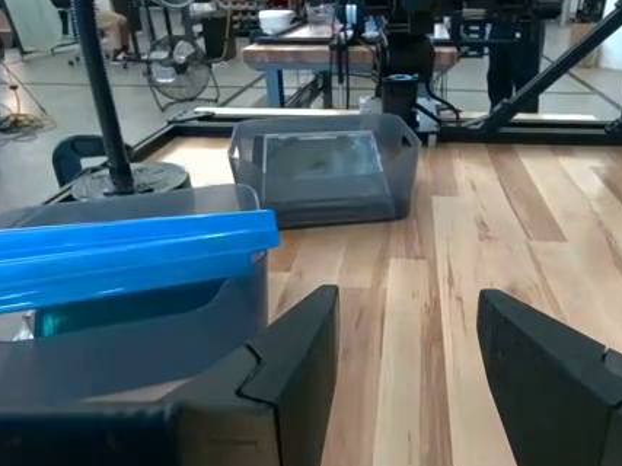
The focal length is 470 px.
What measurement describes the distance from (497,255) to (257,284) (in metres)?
0.240

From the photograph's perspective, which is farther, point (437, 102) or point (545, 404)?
point (437, 102)

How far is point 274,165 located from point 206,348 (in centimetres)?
26.4

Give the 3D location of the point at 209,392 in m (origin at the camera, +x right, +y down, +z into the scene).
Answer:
(-0.013, 0.020, 0.063)

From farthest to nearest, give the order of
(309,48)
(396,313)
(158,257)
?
(309,48) > (396,313) > (158,257)

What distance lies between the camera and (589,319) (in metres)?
0.340

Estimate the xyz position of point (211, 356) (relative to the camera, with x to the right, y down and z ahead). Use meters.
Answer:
(-0.065, 0.083, 0.328)

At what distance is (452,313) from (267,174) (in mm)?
246

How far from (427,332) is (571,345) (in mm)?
285

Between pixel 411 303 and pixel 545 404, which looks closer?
pixel 545 404

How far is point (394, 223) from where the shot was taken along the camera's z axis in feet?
1.661

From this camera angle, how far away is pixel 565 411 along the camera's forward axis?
6.5 cm

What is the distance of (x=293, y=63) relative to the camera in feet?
6.412

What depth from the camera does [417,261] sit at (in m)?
0.437

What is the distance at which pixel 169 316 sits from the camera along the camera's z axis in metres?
0.298

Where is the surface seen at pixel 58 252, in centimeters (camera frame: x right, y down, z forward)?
(-13.5, 1.1, 27.6)

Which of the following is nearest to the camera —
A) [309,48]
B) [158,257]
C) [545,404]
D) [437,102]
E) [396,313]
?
[545,404]

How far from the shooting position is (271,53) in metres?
1.937

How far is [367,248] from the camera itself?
0.464 metres

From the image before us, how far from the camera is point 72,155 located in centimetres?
67.3

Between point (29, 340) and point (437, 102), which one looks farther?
point (437, 102)

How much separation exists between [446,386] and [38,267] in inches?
9.61

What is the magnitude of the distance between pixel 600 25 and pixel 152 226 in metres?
0.612
